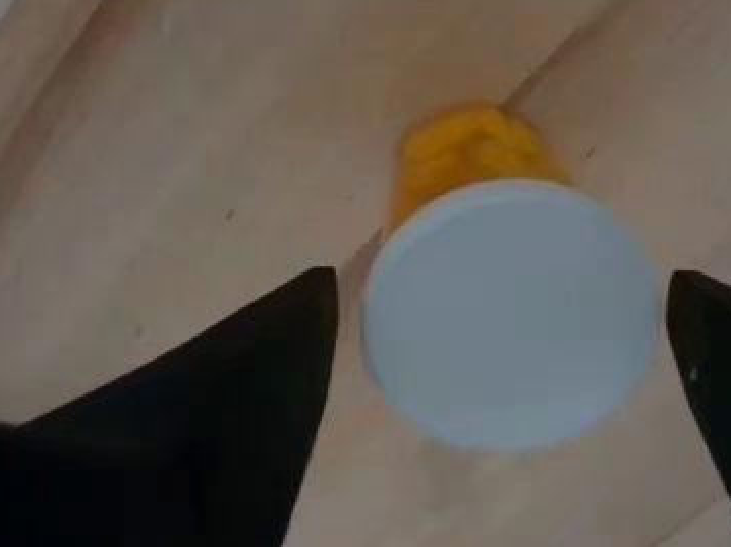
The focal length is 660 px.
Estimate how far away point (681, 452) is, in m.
0.196
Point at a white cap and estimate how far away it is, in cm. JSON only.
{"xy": [516, 283], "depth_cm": 9.4}
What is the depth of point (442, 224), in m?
0.092
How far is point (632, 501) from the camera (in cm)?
20.1
